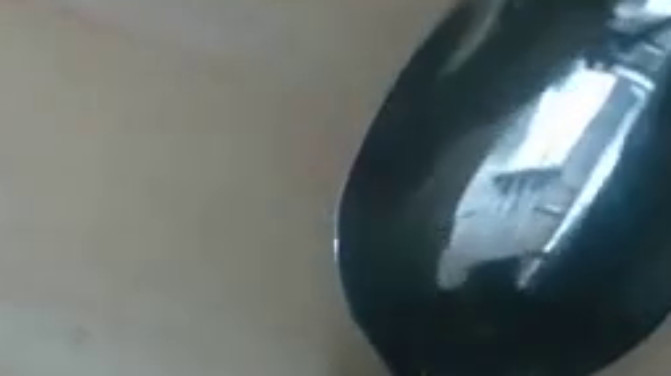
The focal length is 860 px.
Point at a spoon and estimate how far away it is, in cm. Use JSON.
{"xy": [546, 174], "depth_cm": 9.1}
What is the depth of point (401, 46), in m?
0.09
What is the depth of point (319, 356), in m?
0.11
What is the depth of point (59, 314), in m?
0.11
